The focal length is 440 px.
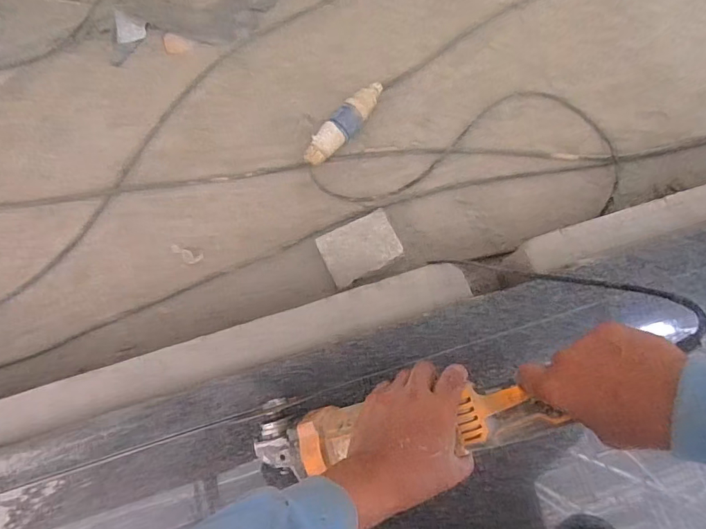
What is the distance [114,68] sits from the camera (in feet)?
2.911

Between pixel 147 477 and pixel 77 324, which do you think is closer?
pixel 147 477

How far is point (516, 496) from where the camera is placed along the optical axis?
507mm

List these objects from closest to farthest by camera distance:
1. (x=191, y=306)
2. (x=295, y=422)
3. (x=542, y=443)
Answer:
(x=295, y=422), (x=542, y=443), (x=191, y=306)

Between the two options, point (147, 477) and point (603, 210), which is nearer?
point (147, 477)

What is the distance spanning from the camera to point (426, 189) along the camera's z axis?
79.8cm

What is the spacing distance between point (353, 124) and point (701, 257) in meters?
0.558

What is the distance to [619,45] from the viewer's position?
2.794 feet

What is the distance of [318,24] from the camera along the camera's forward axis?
895mm

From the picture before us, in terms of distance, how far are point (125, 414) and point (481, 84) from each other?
80.0cm

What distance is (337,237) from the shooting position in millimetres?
745

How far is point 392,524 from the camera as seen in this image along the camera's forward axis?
1.656 ft

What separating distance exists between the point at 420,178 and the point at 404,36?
308mm

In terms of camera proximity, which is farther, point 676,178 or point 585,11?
point 585,11

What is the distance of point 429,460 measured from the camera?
0.356 metres

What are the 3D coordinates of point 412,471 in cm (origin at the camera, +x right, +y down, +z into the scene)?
(4.7, 16.5, 35.2)

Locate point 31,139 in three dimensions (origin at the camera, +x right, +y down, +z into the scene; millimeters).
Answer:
(-617, -240, 851)

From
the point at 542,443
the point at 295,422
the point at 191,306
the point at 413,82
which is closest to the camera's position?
the point at 295,422

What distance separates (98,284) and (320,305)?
1.490 feet

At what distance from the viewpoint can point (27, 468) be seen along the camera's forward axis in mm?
530

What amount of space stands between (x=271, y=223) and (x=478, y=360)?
44.2 cm

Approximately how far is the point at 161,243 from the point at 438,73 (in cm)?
60.7

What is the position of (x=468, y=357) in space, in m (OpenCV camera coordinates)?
(0.140, 0.114, 0.541)
